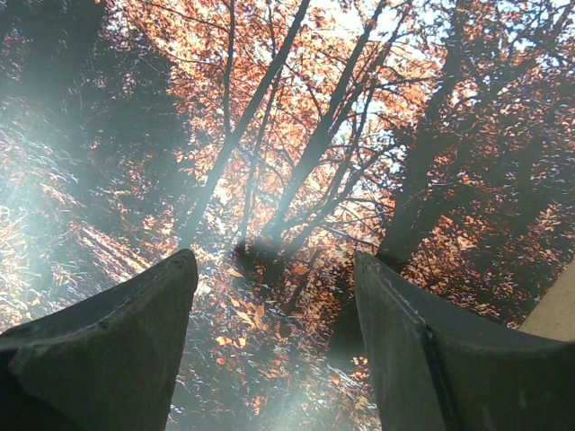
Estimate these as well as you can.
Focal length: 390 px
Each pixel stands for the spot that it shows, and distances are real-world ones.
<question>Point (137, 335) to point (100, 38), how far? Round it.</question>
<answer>approx. 16 cm</answer>
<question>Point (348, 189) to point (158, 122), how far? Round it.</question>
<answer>approx. 9 cm</answer>
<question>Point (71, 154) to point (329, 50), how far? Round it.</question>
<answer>approx. 14 cm</answer>
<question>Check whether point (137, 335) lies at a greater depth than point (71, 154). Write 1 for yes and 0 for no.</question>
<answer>0</answer>
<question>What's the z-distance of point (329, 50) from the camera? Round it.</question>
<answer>approx. 15 cm</answer>
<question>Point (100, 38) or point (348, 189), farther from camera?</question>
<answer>point (100, 38)</answer>
